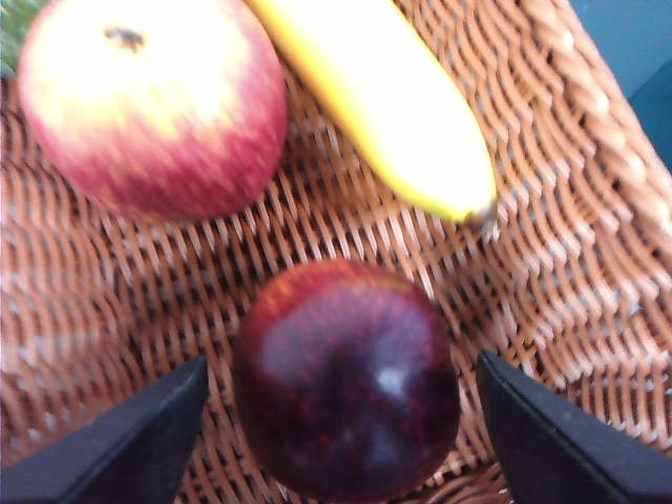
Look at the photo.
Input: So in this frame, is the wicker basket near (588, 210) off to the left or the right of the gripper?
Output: right
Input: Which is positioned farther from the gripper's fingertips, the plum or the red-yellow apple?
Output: the red-yellow apple
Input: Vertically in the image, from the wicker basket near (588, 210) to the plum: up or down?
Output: down
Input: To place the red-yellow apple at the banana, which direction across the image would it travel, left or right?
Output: right
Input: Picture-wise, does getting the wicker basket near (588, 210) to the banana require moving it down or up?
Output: up
